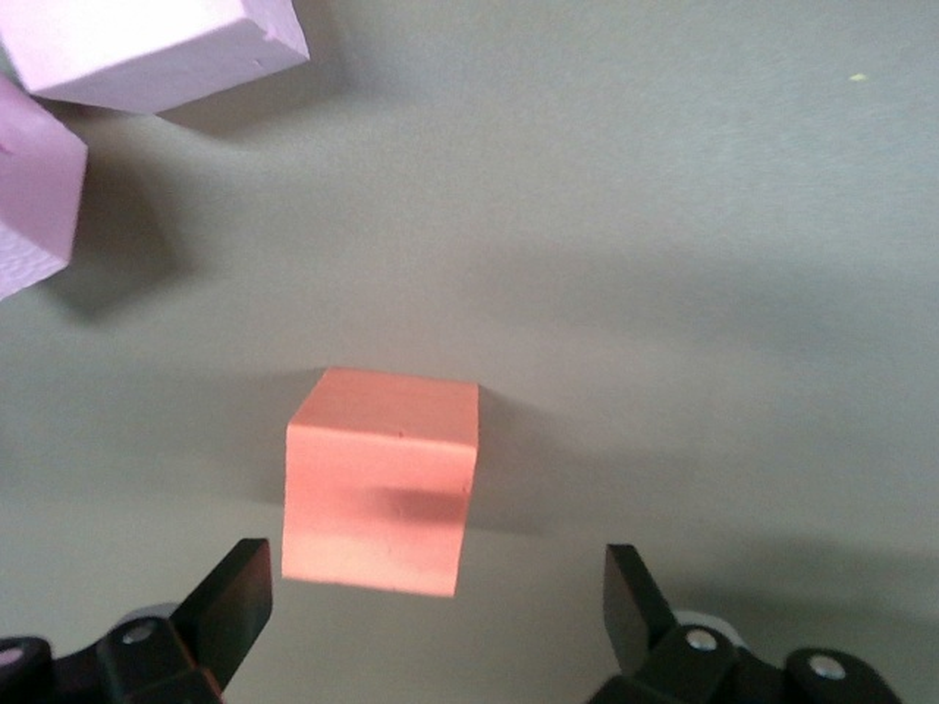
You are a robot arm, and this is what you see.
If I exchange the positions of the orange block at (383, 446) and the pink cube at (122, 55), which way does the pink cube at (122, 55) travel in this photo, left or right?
right
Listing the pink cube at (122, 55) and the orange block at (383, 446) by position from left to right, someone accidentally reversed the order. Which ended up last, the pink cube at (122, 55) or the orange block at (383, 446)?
the pink cube
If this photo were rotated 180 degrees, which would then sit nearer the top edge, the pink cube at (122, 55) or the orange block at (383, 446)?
the orange block
